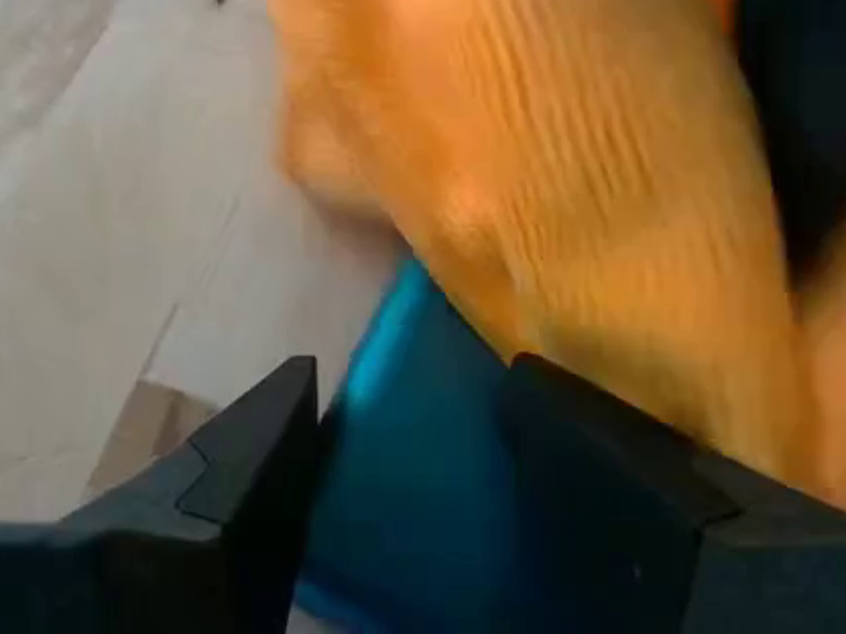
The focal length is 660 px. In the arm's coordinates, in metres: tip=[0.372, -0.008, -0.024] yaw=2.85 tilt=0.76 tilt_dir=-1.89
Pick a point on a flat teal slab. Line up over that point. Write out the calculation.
Flat teal slab: at (407, 452)
Spot straight below the gripper: (413, 389)
Error right in the image ≈ -0.003 m
Error up in the image ≈ -0.012 m
Image right, in the arm's axes = (cos(yaw), sin(yaw)) = (cos(2.85), sin(2.85)) = (-0.958, 0.287)
Image up, in the arm's axes = (-sin(yaw), cos(yaw)) = (-0.287, -0.958)
Move = error right × image right + error up × image up = -0.003 × (-0.958, 0.287) + (-0.012) × (-0.287, -0.958) = (0.006, 0.011) m
New position = tip + move = (0.372, -0.008) + (0.006, 0.011) = (0.378, 0.003) m
Distance to move = √(0.006² + 0.011²) = 0.013 m
Lined up before moving (within 0.02 m)? 0.013 < 0.02, so yes
